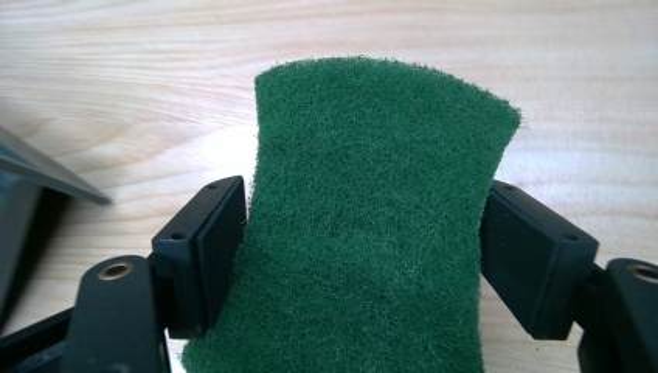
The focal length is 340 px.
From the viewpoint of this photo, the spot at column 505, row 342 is 12.8 centimetres away.
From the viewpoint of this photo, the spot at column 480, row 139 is 8.6 centimetres away.
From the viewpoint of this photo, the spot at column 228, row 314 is 7.9 centimetres away.
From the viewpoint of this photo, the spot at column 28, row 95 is 19.8 centimetres away.
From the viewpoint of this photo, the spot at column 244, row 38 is 18.9 centimetres away.
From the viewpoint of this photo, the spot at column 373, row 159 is 8.4 centimetres away.
